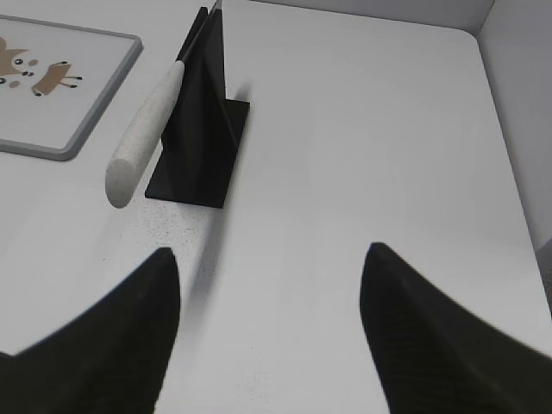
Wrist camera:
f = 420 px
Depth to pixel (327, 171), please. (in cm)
45 cm
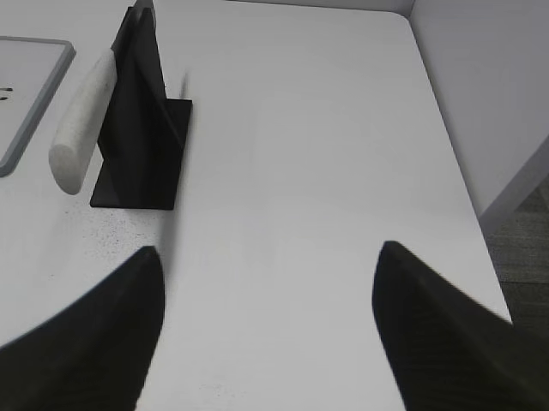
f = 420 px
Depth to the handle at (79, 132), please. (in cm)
26 cm
